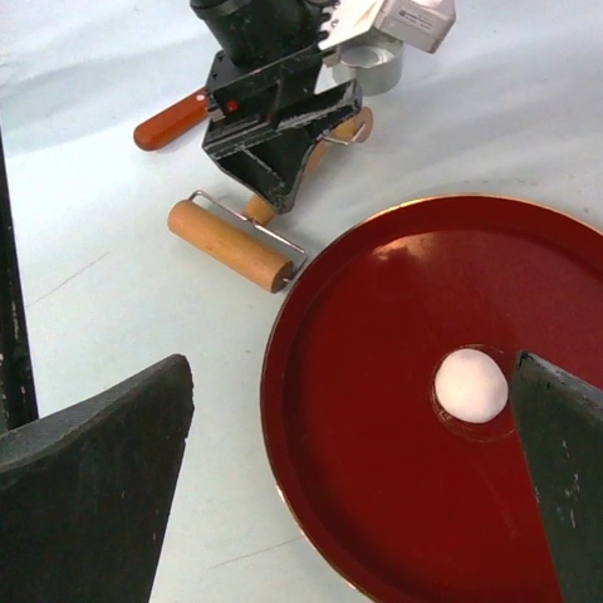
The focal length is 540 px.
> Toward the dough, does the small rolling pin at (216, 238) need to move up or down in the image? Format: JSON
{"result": "down"}
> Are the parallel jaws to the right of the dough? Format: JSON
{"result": false}
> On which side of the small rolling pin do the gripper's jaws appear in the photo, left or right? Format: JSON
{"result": "right"}
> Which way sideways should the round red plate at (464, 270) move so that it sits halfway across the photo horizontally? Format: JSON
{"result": "left"}
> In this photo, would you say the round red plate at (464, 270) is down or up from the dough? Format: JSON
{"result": "up"}
